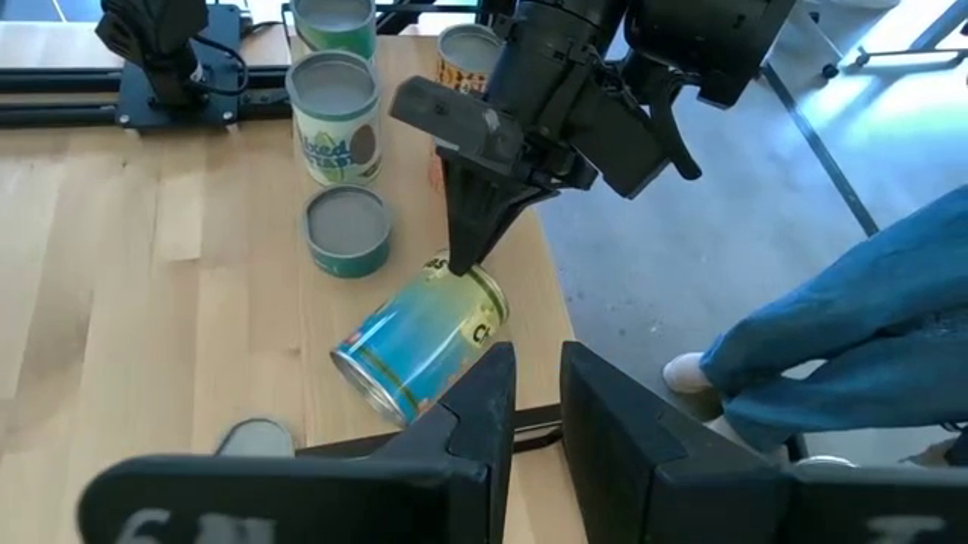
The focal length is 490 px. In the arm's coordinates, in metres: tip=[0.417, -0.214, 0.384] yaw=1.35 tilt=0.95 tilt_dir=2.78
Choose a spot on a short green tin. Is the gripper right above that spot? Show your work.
Short green tin: pixel (348, 213)
Where the gripper would land: (416, 537)
Error right in the image ≈ -0.078 m
Error up in the image ≈ 0.194 m
Image right, in the arm's axes = (cos(yaw), sin(yaw)) = (cos(1.35), sin(1.35)) = (0.219, 0.976)
Image up, in the arm's axes = (-sin(yaw), cos(yaw)) = (-0.976, 0.219)
Move = error right × image right + error up × image up = -0.078 × (0.219, 0.976) + 0.194 × (-0.976, 0.219) = (-0.206, -0.034) m
Goal = tip + move = (0.417, -0.214) + (-0.206, -0.034) = (0.211, -0.248) m
Distance to move = √((-0.206)² + (-0.034)²) = 0.209 m
Lined up (within 0.02 m)? 0.209 ≥ 0.02, so no
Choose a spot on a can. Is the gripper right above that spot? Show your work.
Can: pixel (330, 80)
Where the gripper would land: (416, 537)
Error right in the image ≈ -0.101 m
Error up in the image ≈ 0.265 m
Image right, in the arm's axes = (cos(yaw), sin(yaw)) = (cos(1.35), sin(1.35)) = (0.219, 0.976)
Image up, in the arm's axes = (-sin(yaw), cos(yaw)) = (-0.976, 0.219)
Move = error right × image right + error up × image up = -0.101 × (0.219, 0.976) + 0.265 × (-0.976, 0.219) = (-0.281, -0.041) m
Goal = tip + move = (0.417, -0.214) + (-0.281, -0.041) = (0.136, -0.255) m
Distance to move = √((-0.281)² + (-0.041)²) = 0.284 m
Lined up (within 0.02 m)? 0.284 ≥ 0.02, so no
